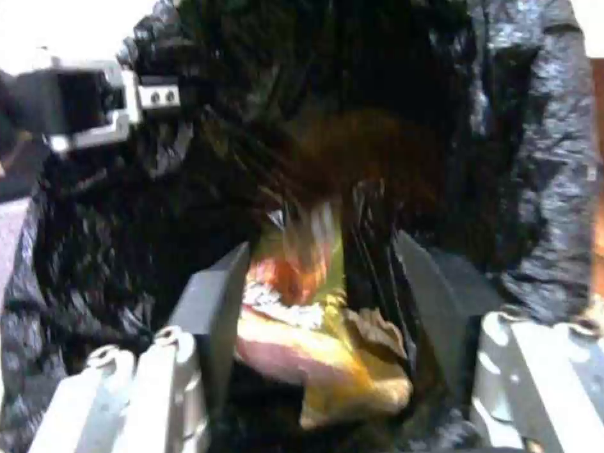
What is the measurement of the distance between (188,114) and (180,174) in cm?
4.1

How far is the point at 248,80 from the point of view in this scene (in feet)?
0.868

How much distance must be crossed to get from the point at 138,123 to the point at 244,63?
0.091 meters

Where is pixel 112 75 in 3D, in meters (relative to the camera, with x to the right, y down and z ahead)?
(-0.117, -0.070, 0.194)

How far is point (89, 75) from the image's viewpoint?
178 mm

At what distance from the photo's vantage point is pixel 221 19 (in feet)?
0.768

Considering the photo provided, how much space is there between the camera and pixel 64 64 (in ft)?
0.555

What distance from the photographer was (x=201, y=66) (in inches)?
9.28

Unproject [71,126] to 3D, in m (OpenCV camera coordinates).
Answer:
(-0.126, -0.041, 0.170)

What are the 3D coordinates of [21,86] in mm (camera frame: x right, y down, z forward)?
(-143, -54, 160)

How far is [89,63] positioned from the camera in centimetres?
18.1

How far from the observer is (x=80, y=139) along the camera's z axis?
17.6 centimetres

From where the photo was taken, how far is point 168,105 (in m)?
0.225

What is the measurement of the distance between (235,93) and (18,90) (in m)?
0.143

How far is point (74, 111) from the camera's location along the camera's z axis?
0.171 metres

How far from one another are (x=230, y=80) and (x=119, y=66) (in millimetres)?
85
